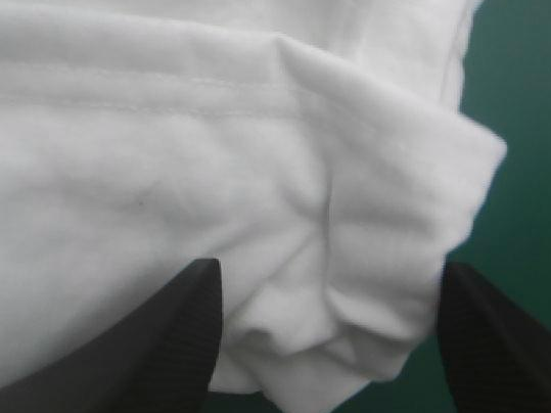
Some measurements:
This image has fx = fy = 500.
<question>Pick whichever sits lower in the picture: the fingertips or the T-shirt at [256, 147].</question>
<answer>The fingertips.</answer>
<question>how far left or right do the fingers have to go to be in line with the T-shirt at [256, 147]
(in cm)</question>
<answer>Left 2.0 cm.</answer>
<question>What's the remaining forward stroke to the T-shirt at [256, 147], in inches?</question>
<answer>About 1.0 in.</answer>
